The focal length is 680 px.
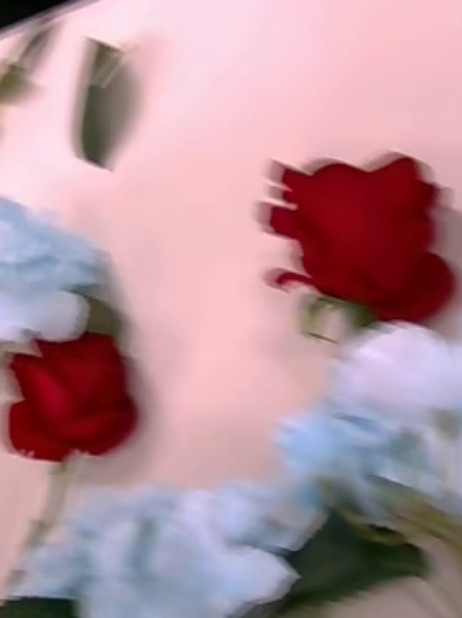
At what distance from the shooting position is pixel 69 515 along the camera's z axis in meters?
0.445

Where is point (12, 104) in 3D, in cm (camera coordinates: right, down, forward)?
(-22.2, -20.6, 72.1)

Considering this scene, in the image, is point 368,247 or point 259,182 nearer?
point 368,247

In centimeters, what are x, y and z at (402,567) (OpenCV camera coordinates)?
(6.5, 9.8, 24.6)

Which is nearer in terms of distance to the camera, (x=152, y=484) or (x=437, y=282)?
(x=437, y=282)

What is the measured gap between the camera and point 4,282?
433 mm

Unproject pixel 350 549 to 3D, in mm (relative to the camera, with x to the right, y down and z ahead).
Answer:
(46, 92, 250)

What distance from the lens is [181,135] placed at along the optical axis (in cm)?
50.1

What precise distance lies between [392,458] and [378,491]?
0.054ft

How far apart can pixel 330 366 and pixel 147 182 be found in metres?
0.235

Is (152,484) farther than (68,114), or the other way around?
(68,114)

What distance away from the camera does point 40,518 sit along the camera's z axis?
0.466 meters

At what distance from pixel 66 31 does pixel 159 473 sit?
480 mm

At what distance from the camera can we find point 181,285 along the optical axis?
446mm

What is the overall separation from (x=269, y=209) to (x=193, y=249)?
0.131 meters

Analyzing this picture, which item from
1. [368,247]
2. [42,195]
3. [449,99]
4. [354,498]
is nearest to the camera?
[354,498]

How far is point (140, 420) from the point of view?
429 millimetres

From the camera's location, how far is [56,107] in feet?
2.145

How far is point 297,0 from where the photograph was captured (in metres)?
0.463

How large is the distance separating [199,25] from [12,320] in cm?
26.8

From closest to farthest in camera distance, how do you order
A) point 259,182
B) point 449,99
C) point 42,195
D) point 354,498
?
point 354,498
point 449,99
point 259,182
point 42,195

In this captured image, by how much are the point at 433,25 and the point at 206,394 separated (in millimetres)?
236

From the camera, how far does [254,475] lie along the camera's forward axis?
35.4 cm
